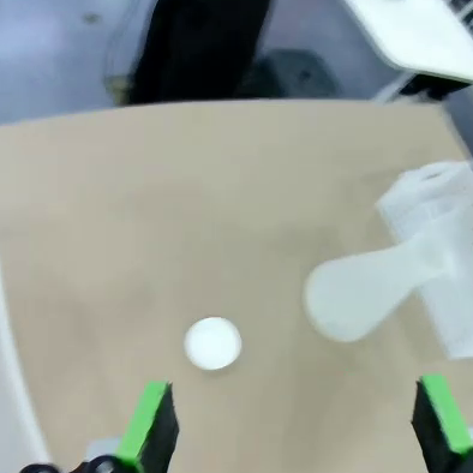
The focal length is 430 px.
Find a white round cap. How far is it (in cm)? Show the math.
Pixel: (214, 339)
Edges: (213, 317), (213, 369)
Apparent size = 369 - 317 = 52 px
Real size ≈ 5.3 cm
Distance = focal length * real size / apparent size = 430 * 5.3 / 52 = 43.8 cm
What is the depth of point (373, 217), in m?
0.64
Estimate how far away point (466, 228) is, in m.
0.75
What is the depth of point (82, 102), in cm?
138.7
